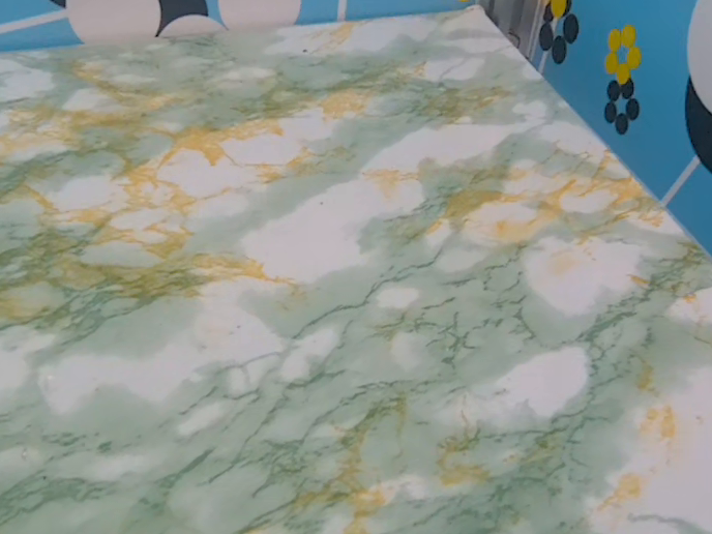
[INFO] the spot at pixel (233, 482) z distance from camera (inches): 8.6
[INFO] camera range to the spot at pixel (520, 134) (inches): 14.9
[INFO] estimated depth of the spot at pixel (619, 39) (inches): 17.6
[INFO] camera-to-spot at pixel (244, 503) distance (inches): 8.5
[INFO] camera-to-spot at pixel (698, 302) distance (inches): 11.6
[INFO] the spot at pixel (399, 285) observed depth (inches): 11.4
